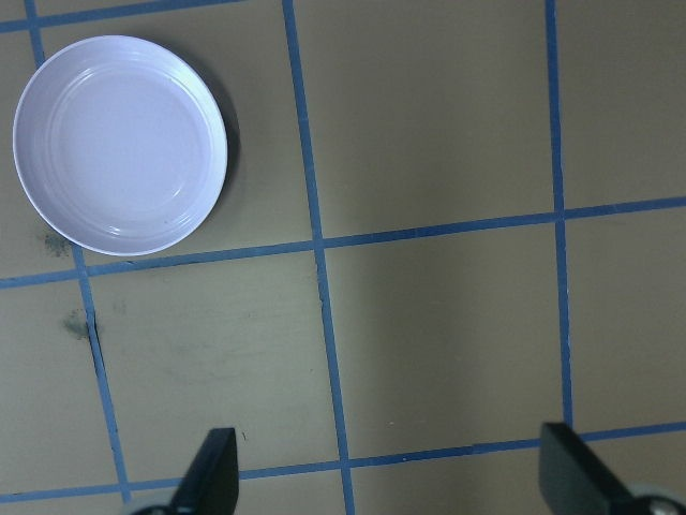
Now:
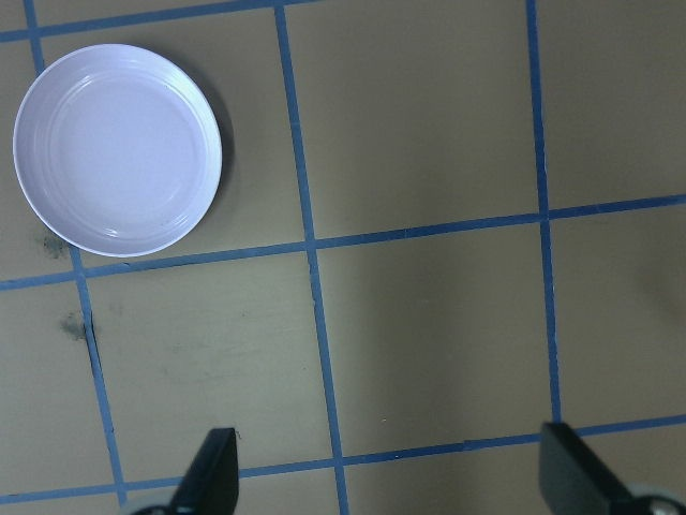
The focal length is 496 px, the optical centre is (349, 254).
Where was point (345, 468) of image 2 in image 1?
[352, 470]
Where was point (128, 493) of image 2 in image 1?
[132, 492]
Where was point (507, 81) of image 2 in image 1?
[524, 75]
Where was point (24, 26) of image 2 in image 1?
[23, 16]
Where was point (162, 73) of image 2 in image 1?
[166, 66]
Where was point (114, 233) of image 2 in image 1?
[117, 231]
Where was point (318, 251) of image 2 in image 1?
[326, 250]
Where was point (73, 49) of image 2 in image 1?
[74, 41]
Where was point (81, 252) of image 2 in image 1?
[84, 250]
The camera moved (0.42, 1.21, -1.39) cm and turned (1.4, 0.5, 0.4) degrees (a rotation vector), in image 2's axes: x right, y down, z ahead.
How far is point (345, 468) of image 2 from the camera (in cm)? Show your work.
Match in image 1: (352, 470)
Lens distortion: small
With the camera's turn undone = (352, 470) rotated by (-1.4, -0.5, -0.4) degrees = (349, 485)
Disparity in y = 485 - 468 = 17 px
Pixels from centre = 485 - 254 = 231 px
Depth = (focal length * move down - pixels from centre * move ahead) / disparity = (496 * 1.21 - 231 * (-1.39)) / 17 = (600.16 - (-321.09)) / 17 = 921.25 / 17 = 54.2 cm
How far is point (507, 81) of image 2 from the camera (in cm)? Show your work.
Match in image 1: (524, 75)
Lens distortion: small
With the camera's turn undone = (524, 75) rotated by (-1.4, -0.5, -0.4) degrees = (516, 88)
Disparity in x = 516 - 507 = 9 px, too small to triangulate
Estimated depth ≈ 48.8 cm
